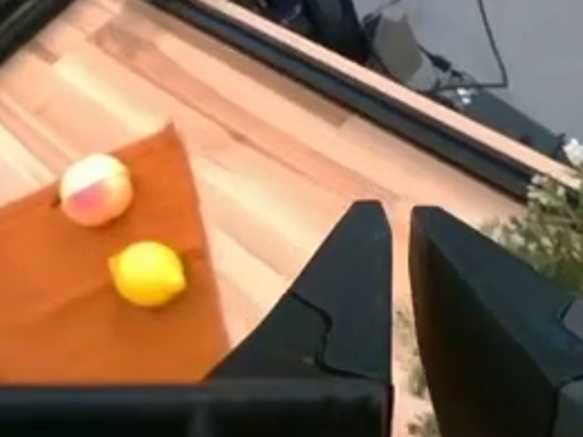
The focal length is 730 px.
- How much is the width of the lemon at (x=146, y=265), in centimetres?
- about 4.6 cm
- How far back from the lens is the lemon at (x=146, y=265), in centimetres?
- about 48.8 cm
